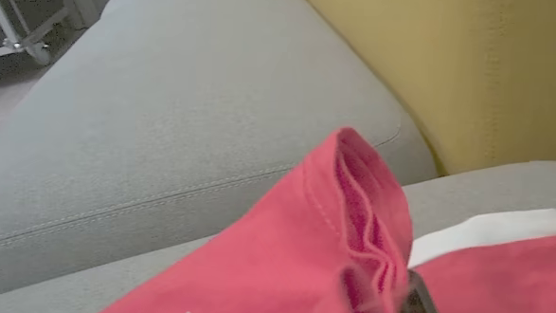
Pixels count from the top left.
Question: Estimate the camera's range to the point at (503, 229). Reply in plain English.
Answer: It's about 19.2 centimetres away.

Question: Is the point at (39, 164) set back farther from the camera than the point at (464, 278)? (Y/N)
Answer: Y

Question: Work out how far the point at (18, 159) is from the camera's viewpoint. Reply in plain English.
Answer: Estimated at 57.3 centimetres.

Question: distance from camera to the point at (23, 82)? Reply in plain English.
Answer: Depth: 249.4 centimetres.

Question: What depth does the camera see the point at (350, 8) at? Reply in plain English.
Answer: About 86.6 centimetres from the camera.

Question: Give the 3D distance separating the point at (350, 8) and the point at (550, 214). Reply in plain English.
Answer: 71.8 centimetres

